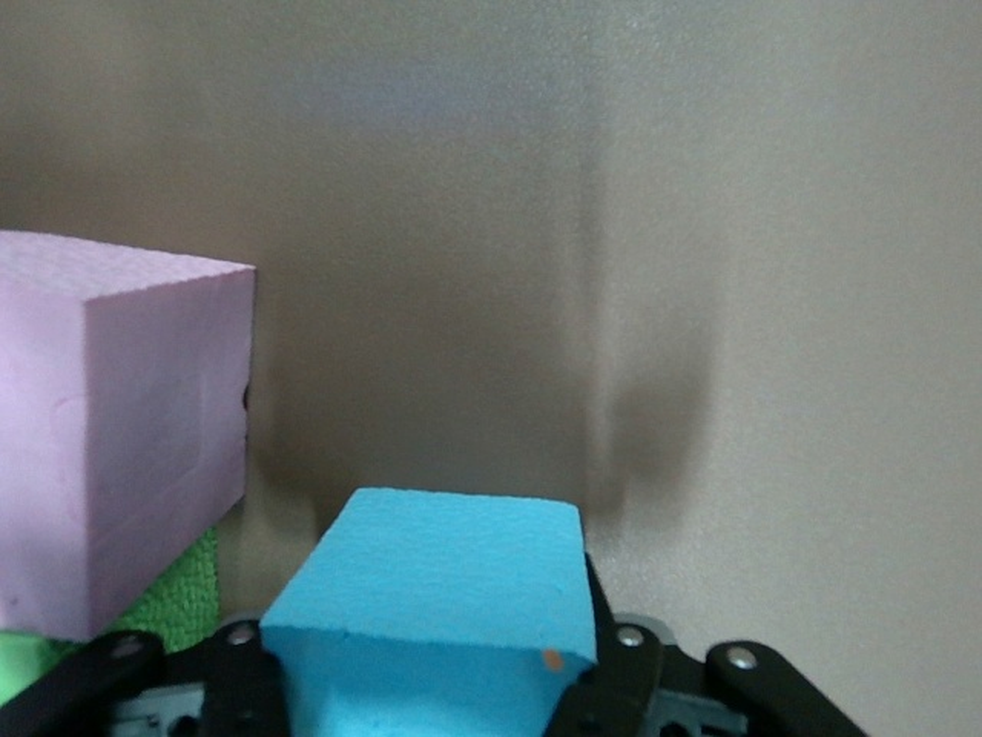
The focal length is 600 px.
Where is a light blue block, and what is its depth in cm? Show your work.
Location: (434, 618)
Opposite edges: (269, 612), (591, 612)
Size in pixels = 591 - 269 = 322 px
True size: about 5.7 cm
Depth = focal length * true size / size in pixels = 600 * 5.7 / 322 = 10.6 cm
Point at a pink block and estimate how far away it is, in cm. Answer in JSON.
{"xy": [128, 341], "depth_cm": 10.1}
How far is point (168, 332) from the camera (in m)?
0.11
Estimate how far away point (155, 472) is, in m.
0.11
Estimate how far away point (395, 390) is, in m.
0.15
